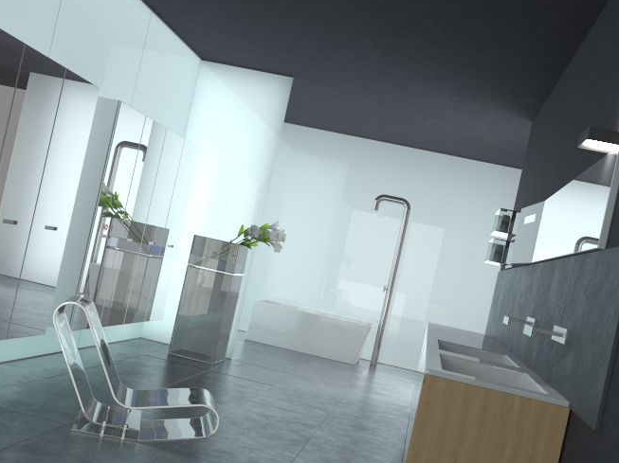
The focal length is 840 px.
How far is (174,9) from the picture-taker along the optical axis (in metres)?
9.05

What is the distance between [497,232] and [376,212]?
5582 mm

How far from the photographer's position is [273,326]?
44.5 ft

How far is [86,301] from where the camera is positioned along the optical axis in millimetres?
6072

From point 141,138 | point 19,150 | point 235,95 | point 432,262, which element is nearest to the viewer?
point 19,150

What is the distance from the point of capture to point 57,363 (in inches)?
319

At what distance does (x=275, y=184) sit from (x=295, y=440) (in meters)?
8.39

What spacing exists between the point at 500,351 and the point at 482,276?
7.41 metres

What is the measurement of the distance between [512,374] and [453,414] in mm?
1279

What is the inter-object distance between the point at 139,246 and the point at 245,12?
2753 mm

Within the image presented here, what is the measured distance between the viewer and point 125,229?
8726 mm

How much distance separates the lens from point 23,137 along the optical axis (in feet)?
20.8

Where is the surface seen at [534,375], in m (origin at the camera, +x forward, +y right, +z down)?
(5.29, 1.43, 0.91)

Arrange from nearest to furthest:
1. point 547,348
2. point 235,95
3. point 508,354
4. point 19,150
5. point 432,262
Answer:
point 547,348, point 19,150, point 508,354, point 235,95, point 432,262

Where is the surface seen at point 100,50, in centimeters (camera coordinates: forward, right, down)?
(821, -202, -175)

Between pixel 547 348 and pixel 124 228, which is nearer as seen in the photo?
pixel 547 348

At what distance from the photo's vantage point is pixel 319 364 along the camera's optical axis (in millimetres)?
12499

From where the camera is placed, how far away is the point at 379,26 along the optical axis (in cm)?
796

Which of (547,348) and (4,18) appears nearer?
(547,348)

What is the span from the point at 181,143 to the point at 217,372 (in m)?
2.70

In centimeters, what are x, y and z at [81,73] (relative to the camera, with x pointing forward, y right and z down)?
(793, -212, -148)

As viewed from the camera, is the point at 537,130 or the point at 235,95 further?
the point at 235,95

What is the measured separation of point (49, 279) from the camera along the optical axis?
285 inches
